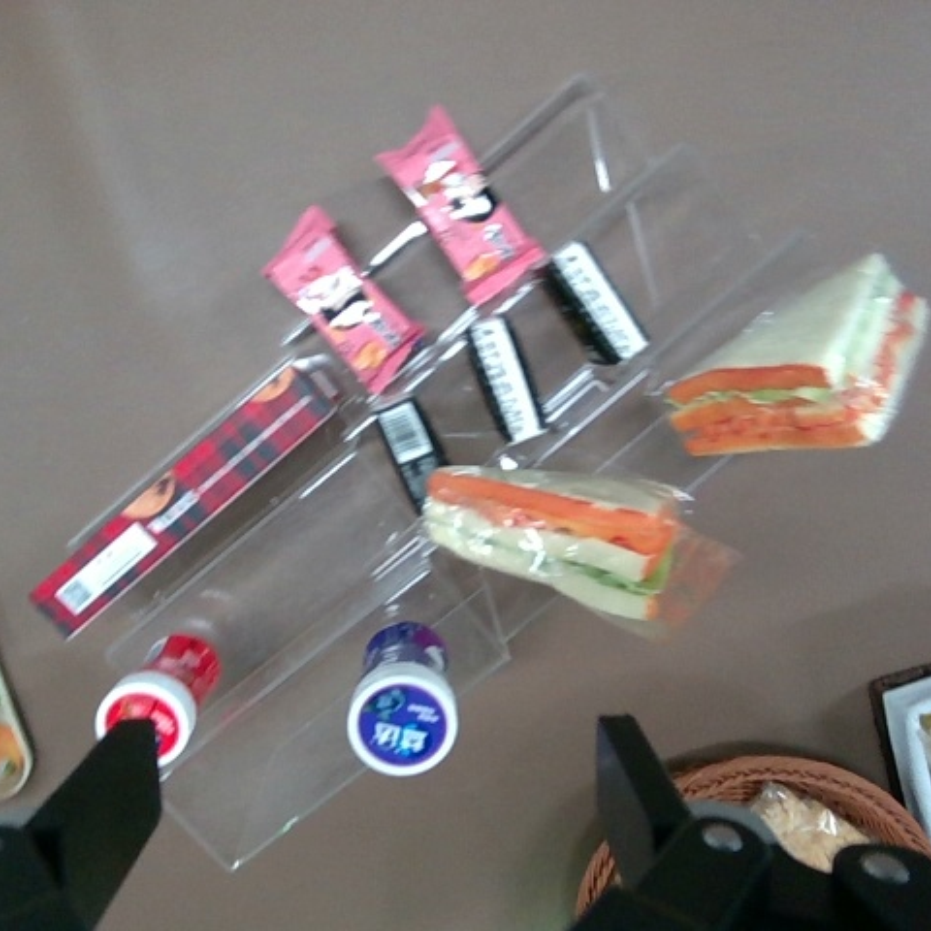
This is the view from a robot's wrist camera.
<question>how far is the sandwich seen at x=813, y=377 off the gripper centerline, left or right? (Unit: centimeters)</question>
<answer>Right 17.9 centimeters</answer>
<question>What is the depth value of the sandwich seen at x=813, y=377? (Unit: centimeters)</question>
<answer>33.1 centimeters</answer>
